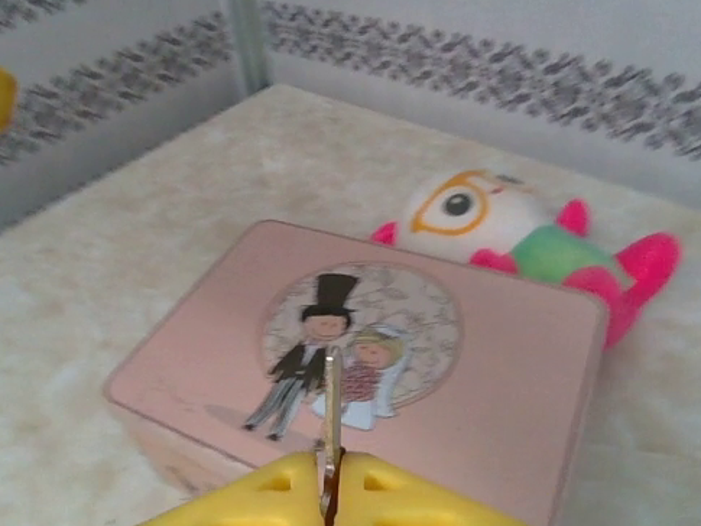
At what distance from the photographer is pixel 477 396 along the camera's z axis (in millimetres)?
290

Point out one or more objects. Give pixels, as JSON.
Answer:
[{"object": "key", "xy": [333, 402]}]

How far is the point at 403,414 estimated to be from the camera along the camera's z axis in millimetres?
286

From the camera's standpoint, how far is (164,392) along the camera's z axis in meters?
0.31

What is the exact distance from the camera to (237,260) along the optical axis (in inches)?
15.21

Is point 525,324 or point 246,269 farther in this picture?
point 246,269

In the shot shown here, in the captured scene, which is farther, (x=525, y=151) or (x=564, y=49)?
(x=525, y=151)

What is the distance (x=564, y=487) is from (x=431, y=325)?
0.11m

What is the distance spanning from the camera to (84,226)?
0.58 meters

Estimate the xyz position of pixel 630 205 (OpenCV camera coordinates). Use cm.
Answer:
(25.6, -5.2, 53.3)

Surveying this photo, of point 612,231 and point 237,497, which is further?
point 612,231

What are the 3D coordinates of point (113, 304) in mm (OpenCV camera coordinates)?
(-209, 36, 490)

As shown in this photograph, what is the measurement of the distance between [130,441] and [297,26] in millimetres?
580

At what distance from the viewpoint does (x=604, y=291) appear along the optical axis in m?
0.34

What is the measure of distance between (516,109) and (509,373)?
388 millimetres

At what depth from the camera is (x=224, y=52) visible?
2.639 ft

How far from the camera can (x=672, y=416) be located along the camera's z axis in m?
0.37

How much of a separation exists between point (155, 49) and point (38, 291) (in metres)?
0.37
